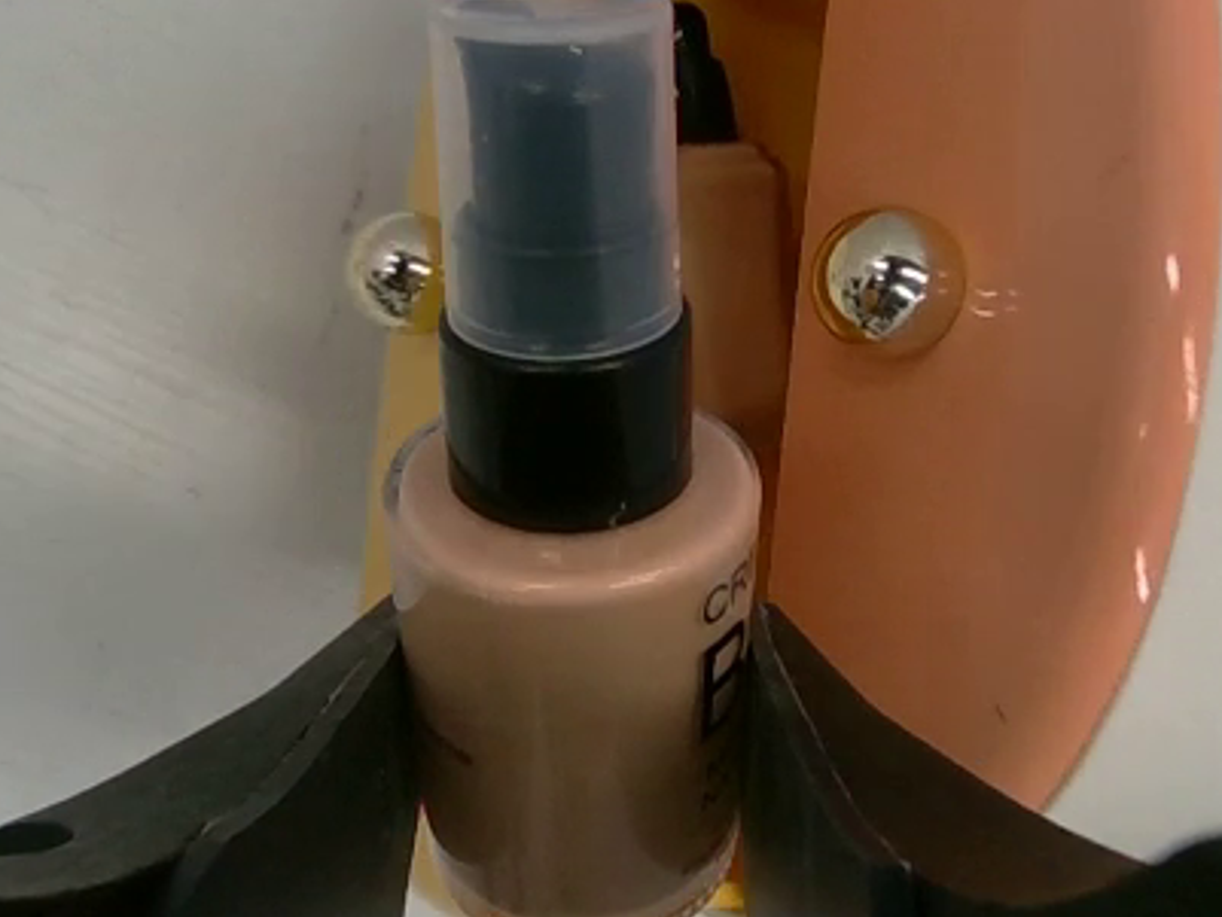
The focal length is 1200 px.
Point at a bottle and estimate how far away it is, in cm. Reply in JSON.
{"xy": [568, 519], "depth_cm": 10.9}
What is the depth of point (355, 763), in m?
0.10
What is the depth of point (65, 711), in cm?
32.1
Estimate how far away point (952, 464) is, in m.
0.18
